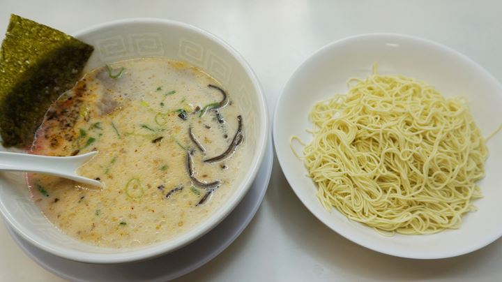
The noodle pile seen at (395, 156) width?
A. 45 cm B. 14 cm C. 25 cm D. 78 cm
B
I'd like the distance from the camera to the noodle pile seen at (395, 156).
A. 42 cm B. 74 cm C. 130 cm
A
